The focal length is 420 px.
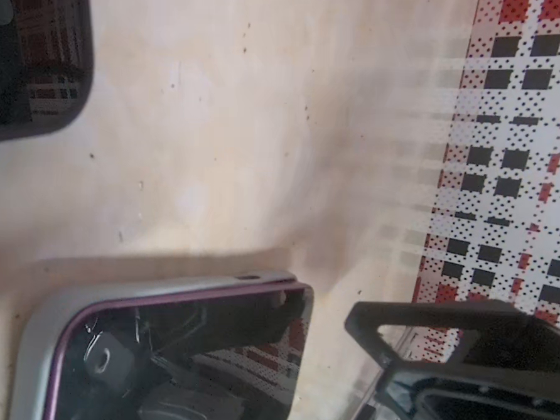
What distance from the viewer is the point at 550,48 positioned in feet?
1.777

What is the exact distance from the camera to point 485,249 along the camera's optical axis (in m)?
0.611

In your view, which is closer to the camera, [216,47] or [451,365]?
[216,47]

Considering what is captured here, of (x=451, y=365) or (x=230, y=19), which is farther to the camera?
(x=451, y=365)

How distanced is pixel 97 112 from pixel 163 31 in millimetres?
30

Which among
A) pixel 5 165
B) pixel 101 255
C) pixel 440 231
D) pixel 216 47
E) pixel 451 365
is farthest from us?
pixel 440 231

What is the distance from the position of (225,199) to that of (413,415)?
107 mm

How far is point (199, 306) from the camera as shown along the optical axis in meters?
0.127

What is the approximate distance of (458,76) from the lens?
493mm

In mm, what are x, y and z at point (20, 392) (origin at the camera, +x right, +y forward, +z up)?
(-61, 86, -41)

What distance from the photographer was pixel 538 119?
0.558 metres

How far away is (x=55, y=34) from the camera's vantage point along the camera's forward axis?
0.076m

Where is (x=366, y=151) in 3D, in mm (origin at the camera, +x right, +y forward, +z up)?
(49, 293, 32)

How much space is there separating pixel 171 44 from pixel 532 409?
0.168 metres

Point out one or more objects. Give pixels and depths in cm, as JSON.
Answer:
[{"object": "pale grey phone case", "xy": [32, 383], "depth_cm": 8.4}]

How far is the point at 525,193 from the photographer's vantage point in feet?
1.904

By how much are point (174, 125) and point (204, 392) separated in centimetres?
8.2

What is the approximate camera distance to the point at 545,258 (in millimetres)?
585
